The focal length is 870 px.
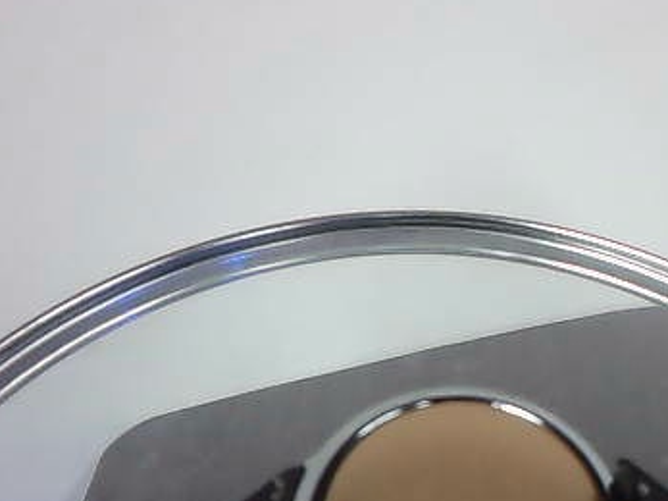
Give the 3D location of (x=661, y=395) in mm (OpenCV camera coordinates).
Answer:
(280, 124, 717)

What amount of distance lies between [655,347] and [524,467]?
0.735m

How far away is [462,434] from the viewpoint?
103 millimetres

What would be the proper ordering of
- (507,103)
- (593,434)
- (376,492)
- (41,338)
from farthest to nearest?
(507,103) > (593,434) > (41,338) > (376,492)

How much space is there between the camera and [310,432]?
828 millimetres

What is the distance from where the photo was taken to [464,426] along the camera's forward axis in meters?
0.103

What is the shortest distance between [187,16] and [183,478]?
1.340 feet

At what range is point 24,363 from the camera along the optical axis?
208mm

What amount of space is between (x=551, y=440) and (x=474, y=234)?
0.139 meters

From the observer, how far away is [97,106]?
75.9cm

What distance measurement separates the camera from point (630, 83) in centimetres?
74.2

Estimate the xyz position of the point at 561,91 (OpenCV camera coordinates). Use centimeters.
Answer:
(19.5, -13.8, 74.8)

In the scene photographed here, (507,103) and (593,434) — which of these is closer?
(593,434)

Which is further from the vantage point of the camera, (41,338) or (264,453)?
(264,453)

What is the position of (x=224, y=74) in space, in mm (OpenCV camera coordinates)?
(-87, -143, 749)

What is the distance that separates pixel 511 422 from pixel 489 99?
677 mm

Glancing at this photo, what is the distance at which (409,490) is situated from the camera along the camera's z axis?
0.098 m

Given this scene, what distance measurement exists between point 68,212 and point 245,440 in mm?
260

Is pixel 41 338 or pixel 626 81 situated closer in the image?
pixel 41 338

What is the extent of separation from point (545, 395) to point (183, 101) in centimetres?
40.1

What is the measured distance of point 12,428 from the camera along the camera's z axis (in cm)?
91.8

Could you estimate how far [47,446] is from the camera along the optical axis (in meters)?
0.929

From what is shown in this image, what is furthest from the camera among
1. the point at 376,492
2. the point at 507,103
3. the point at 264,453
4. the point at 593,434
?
the point at 264,453
